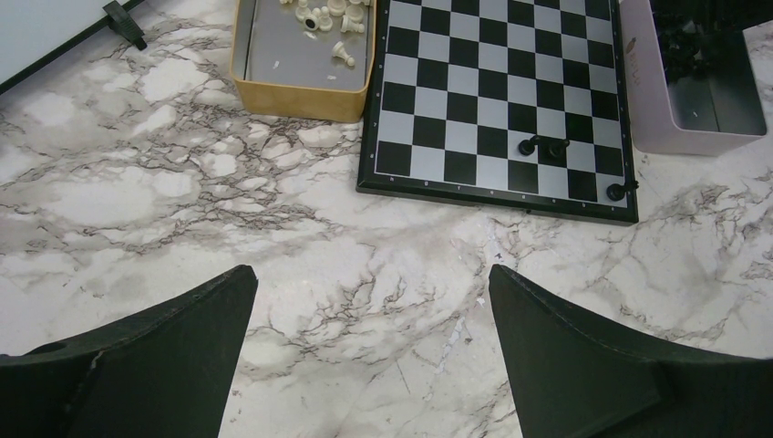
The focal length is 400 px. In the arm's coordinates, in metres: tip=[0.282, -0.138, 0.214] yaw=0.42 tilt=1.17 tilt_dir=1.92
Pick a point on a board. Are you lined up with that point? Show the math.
Board: at (500, 72)
Where the gripper would land if lowered straight down: (343, 313)
Offset right in the picture: about 0.153 m
Offset up in the picture: about 0.240 m
Picture right, in the arm's axes = (cos(yaw), sin(yaw)) = (cos(0.42), sin(0.42)) = (0.913, 0.408)
Picture up, in the arm's axes = (-sin(yaw), cos(yaw)) = (-0.408, 0.913)
Move = offset right * picture right + offset up * picture up = 0.153 * (0.913, 0.408) + 0.240 * (-0.408, 0.913) = (0.042, 0.282) m
Goal = tip + move = (0.282, -0.138) + (0.042, 0.282) = (0.324, 0.144) m
Distance to move = sqrt(0.042^2 + 0.282^2) = 0.285 m
Lined up (within 0.02 m)? 0.285 >= 0.02, so no
